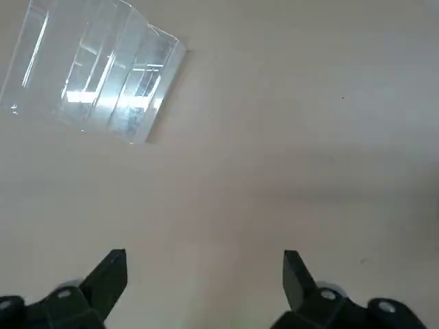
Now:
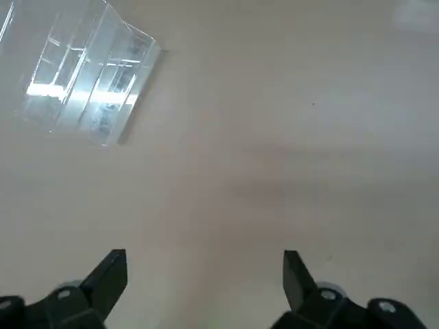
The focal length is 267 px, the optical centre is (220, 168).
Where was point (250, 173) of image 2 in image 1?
[275, 172]
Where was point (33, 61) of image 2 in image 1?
[67, 67]
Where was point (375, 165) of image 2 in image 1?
[413, 163]
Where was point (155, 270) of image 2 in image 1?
[180, 268]
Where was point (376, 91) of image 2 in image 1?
[413, 83]
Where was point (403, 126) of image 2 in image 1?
out of view
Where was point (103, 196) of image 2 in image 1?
[131, 194]
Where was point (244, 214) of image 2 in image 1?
[270, 214]
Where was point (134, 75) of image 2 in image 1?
[159, 76]
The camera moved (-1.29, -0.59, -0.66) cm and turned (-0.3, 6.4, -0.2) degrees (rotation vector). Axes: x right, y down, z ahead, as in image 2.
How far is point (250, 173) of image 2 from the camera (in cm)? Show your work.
Match in image 1: (275, 172)
Lens distortion: small
Corrected for the turn = (275, 172) rotated by (0.3, -6.4, 0.2) degrees = (244, 171)
Shift in x = 244 − 250 = -6 px, too small to triangulate
Depth by eye ≈ 63.8 cm
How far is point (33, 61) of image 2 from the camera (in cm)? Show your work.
Match in image 1: (67, 67)
Lens distortion: small
Corrected for the turn = (67, 67) rotated by (0.3, -6.4, 0.2) degrees = (24, 57)
Shift in x = 24 − 33 = -9 px, too small to triangulate
Depth by eye ≈ 56.4 cm
